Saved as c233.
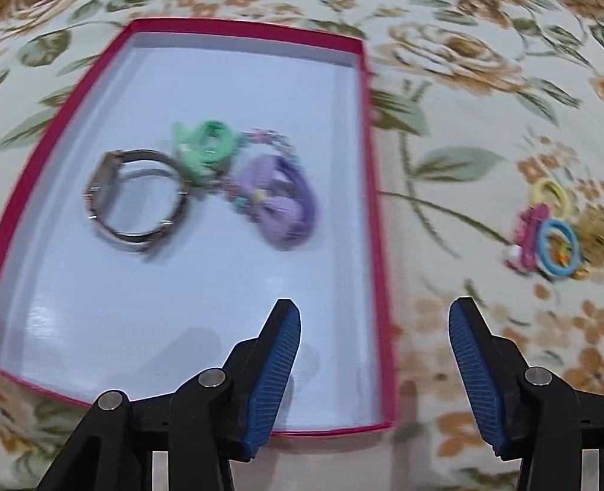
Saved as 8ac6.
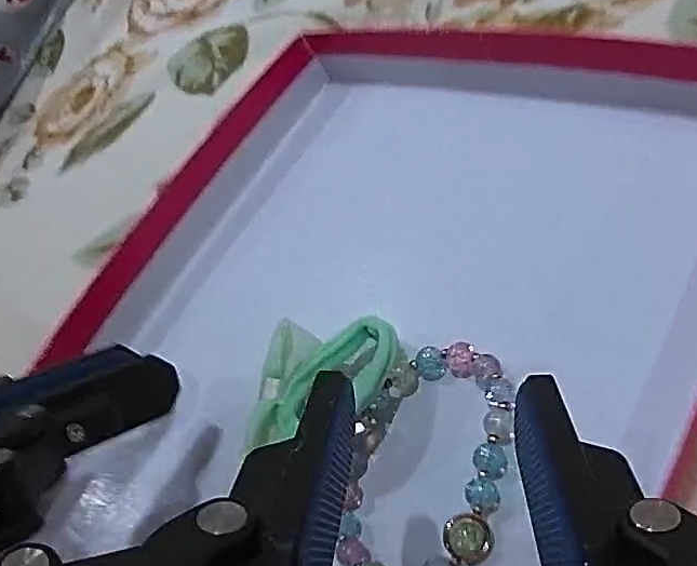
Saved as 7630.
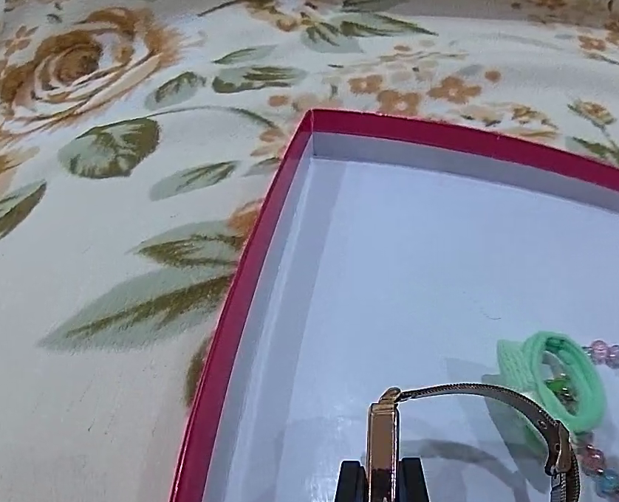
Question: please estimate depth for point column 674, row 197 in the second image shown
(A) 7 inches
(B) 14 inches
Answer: (A)

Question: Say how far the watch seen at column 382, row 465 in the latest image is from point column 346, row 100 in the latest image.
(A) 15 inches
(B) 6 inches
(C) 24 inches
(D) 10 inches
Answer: (D)

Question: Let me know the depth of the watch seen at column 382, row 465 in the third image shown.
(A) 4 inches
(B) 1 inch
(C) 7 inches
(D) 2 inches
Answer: (A)

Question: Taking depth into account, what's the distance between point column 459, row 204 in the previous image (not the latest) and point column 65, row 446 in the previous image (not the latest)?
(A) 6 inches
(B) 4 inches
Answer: (A)

